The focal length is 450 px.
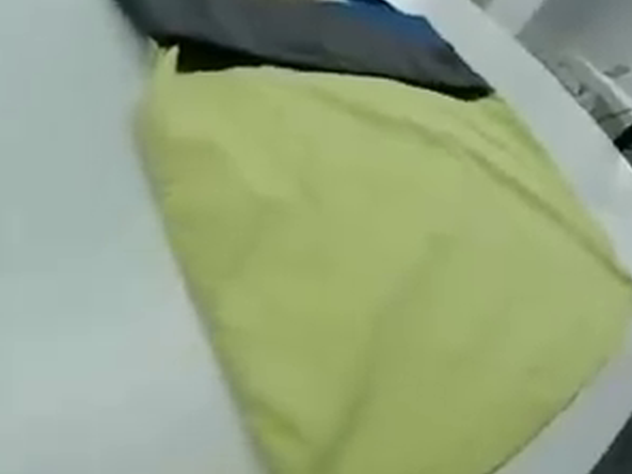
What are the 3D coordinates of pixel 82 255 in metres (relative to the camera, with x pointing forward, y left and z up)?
(0.138, 0.079, -0.003)

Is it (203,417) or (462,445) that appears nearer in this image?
(203,417)

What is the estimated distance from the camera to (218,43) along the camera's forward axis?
23.4 centimetres

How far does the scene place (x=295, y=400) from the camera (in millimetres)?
138

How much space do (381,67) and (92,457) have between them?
0.313m

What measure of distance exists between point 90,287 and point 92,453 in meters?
0.054

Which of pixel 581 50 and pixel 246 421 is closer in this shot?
pixel 246 421

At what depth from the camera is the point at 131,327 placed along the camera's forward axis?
0.131m

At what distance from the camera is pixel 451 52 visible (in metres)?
0.423

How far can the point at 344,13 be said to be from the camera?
375 millimetres

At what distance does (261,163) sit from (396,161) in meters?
0.086

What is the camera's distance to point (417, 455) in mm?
143

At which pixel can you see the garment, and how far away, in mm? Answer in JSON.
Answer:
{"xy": [383, 261], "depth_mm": 195}

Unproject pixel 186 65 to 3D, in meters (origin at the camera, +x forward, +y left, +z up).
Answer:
(0.225, 0.068, 0.096)

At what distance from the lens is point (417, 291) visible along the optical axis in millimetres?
194

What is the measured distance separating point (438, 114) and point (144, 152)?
0.729ft

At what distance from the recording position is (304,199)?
0.197 m

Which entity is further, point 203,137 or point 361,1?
point 361,1
